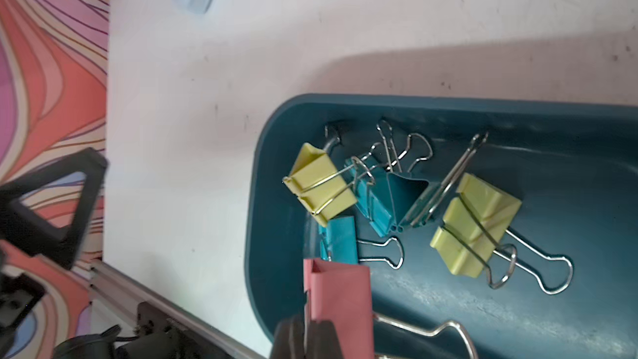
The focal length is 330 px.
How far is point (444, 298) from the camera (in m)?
0.221
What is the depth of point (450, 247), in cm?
20.1
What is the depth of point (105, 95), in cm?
61.9
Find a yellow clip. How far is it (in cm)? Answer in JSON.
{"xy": [317, 182], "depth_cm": 22.8}
